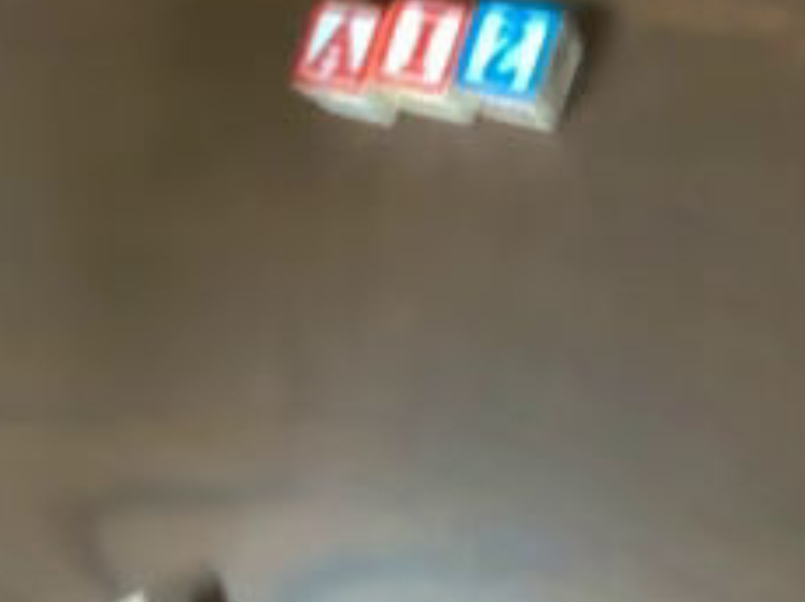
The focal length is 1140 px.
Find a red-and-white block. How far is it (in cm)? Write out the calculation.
Pixel: (341, 40)
Edges: (341, 112), (365, 2)
Size in the image = √((365 − 341)² + (112 − 2)²) = 113 px
Real size ≈ 3.8 cm
Distance from the camera = focal length × real size / size in the image = 1140 × 3.8 / 113 = 38.3 cm
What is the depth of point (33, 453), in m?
0.454
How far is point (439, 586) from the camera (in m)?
0.380
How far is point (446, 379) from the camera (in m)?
0.391
